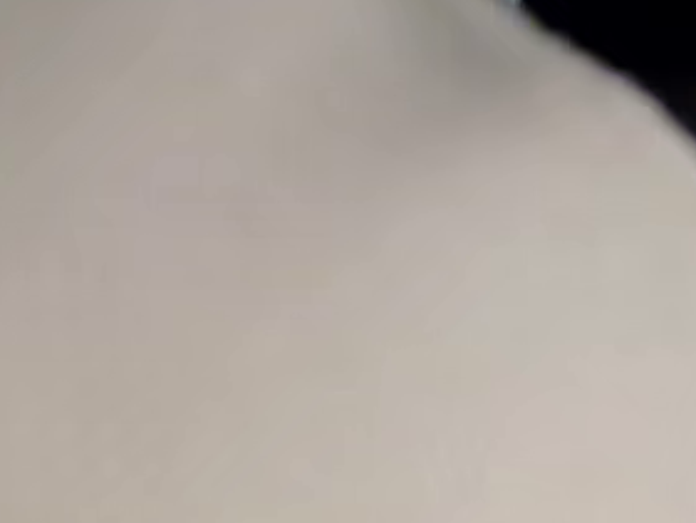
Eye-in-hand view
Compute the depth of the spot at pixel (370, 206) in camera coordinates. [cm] 6.7 centimetres, roughly.
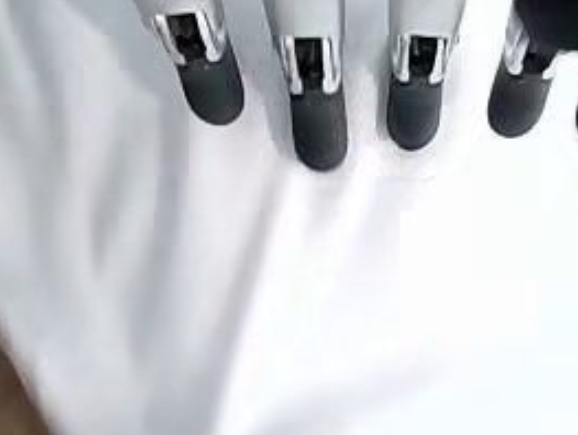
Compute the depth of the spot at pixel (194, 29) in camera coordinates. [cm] 14.7 centimetres, roughly.
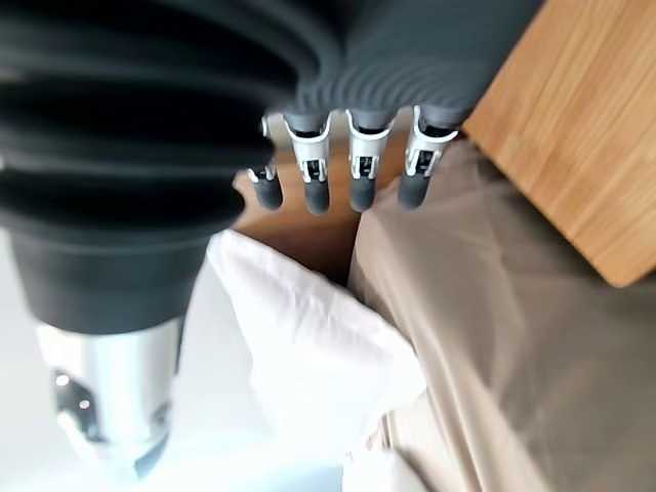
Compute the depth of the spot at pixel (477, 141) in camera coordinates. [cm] 54.8 centimetres, roughly.
